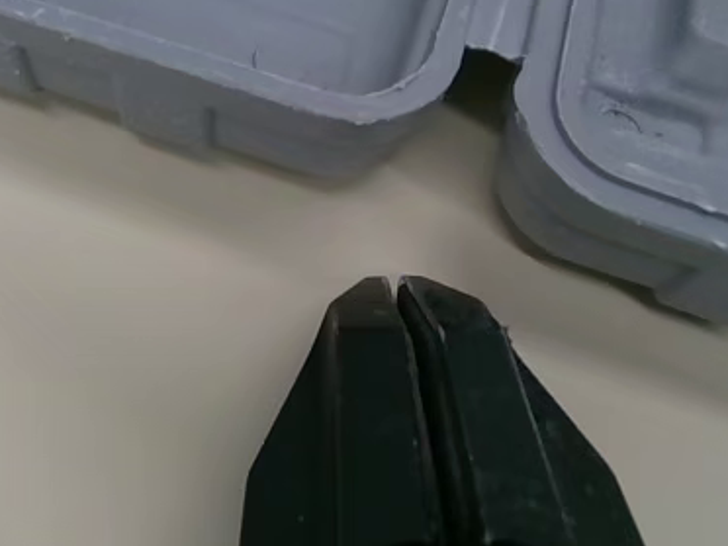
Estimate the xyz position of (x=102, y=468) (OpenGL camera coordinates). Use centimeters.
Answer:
(-2.9, -2.2, -8.6)

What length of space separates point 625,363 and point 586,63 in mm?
40

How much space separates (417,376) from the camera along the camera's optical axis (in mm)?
73

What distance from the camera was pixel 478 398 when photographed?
0.226 feet

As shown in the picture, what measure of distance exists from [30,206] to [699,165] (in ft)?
0.290

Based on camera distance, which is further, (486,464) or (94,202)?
(94,202)

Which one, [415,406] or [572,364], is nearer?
[415,406]

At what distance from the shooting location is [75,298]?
94 mm

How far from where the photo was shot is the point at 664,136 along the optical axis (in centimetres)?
10.5

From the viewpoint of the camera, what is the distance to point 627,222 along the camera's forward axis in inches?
3.47

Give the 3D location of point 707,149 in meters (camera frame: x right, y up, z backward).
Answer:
(0.048, 0.017, -0.107)

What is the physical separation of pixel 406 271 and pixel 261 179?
24mm

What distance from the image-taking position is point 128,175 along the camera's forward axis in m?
0.104

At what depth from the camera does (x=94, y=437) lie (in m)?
0.087

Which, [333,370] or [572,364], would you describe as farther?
[572,364]

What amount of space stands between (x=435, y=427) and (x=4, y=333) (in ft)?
0.179

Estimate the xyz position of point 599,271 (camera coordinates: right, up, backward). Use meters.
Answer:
(0.034, 0.000, -0.112)

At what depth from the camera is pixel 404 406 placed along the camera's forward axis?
0.223 feet

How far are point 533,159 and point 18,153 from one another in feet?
0.223

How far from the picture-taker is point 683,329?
11.1 cm

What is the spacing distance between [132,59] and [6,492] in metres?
0.049
